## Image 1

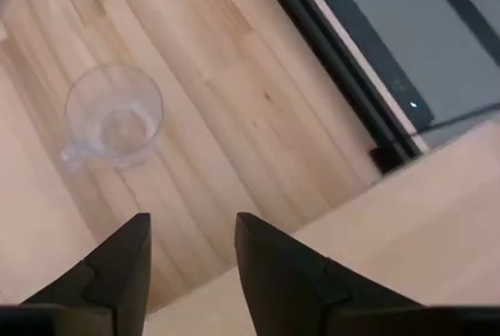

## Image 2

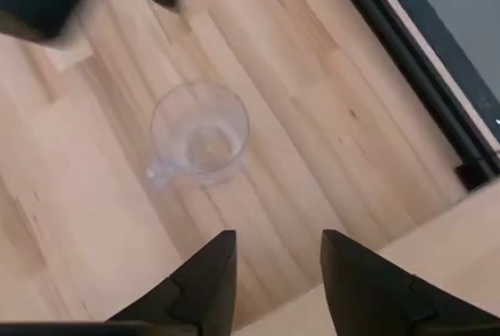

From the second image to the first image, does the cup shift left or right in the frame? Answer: left
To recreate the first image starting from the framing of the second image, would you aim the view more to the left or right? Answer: right
